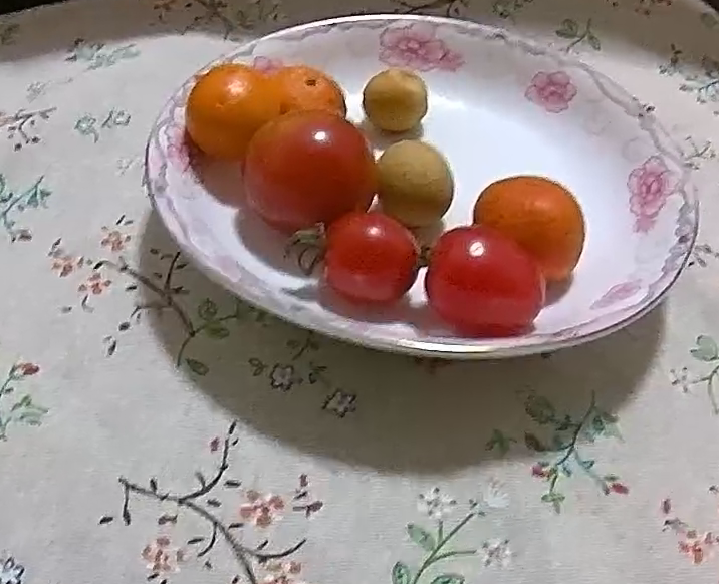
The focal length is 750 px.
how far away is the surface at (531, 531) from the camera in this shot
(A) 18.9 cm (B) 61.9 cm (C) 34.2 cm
(A)
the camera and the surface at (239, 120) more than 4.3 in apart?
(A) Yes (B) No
(A)
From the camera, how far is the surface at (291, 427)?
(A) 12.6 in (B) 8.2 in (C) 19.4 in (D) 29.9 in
(B)
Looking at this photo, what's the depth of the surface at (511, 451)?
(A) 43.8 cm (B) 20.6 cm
(B)
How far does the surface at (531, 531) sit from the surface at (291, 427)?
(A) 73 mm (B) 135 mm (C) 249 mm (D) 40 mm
(A)
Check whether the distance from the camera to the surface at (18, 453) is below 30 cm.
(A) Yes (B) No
(A)
